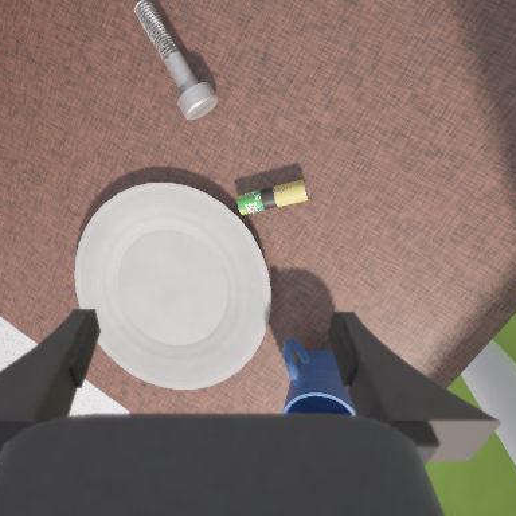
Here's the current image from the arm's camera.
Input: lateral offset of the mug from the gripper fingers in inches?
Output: right by 3.4
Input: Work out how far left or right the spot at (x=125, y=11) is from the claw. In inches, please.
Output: left by 3.9
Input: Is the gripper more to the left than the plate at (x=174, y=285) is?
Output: No
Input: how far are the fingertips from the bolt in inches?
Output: 11.6
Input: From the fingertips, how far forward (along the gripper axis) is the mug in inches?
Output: 4.7
